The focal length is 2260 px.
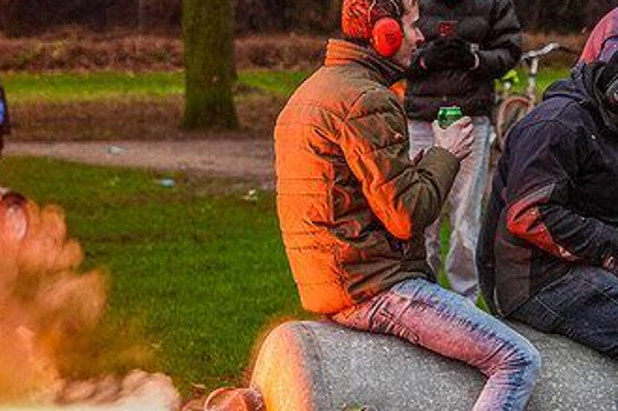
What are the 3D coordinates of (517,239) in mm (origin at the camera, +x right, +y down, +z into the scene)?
(779, 126, 8411)

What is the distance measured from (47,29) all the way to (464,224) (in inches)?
1747

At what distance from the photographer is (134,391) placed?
39.8 feet

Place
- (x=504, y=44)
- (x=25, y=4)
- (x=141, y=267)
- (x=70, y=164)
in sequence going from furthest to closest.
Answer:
(x=25, y=4), (x=70, y=164), (x=141, y=267), (x=504, y=44)

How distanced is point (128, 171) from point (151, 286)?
10513 millimetres

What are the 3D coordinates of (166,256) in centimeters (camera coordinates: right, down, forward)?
(-119, 42, 1886)

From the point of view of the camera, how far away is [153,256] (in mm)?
18867

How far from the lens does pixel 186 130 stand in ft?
113

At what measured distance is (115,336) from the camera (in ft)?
47.4

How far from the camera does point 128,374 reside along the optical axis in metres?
12.8

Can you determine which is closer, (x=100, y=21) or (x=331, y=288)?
(x=331, y=288)

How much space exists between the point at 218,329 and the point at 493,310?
582cm

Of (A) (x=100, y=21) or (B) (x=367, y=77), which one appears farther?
(A) (x=100, y=21)

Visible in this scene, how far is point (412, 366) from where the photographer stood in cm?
812

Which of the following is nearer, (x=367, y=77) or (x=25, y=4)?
(x=367, y=77)

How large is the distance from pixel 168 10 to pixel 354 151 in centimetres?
4907

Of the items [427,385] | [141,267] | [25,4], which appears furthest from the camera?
[25,4]

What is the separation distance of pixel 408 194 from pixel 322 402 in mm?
798

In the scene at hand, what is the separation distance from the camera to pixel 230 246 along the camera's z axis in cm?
1963

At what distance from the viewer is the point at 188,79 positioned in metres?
34.1

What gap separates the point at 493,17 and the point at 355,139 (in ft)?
18.3

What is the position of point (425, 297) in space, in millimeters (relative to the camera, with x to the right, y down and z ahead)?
(420, 332, 8129)

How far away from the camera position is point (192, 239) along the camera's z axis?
20.3 m
